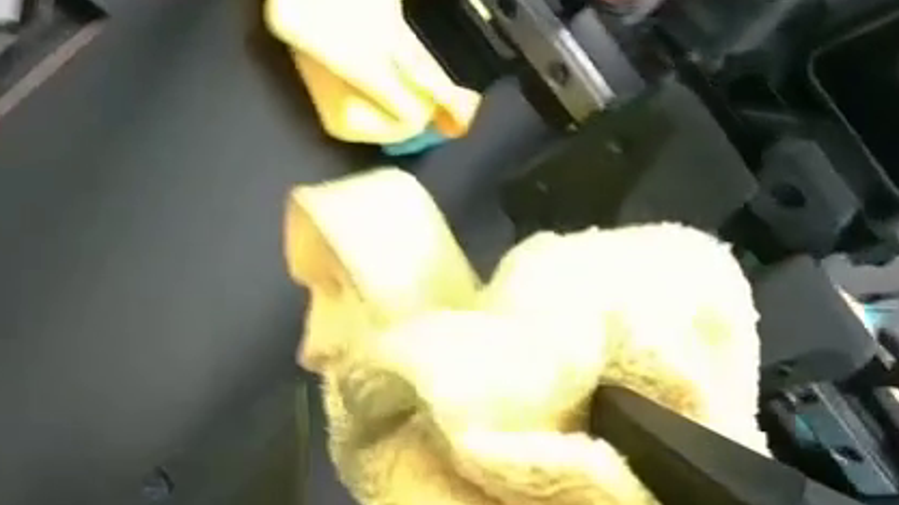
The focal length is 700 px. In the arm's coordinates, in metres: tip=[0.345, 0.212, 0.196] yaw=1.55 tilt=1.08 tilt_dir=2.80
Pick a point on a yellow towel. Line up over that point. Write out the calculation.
Yellow towel: at (460, 363)
Going straight down, the gripper lands at: (452, 407)
Gap right in the picture ≈ -0.009 m
Gap up in the picture ≈ -0.002 m
Picture right, in the arm's axes = (cos(yaw), sin(yaw)) = (cos(1.55), sin(1.55)) = (0.021, 1.000)
Picture up, in the arm's axes = (-sin(yaw), cos(yaw)) = (-1.000, 0.021)
Move = gap right · picture right + gap up · picture up = -0.009 · (0.021, 1.000) + (-0.002) · (-1.000, 0.021) = (0.002, -0.009) m
Goal = tip + move = (0.345, 0.212) + (0.002, -0.009) = (0.347, 0.203) m
Distance to move = √(0.002² + (-0.009)²) = 0.009 m
Lined up to begin with (within 0.02 m)? 0.009 < 0.02, so yes
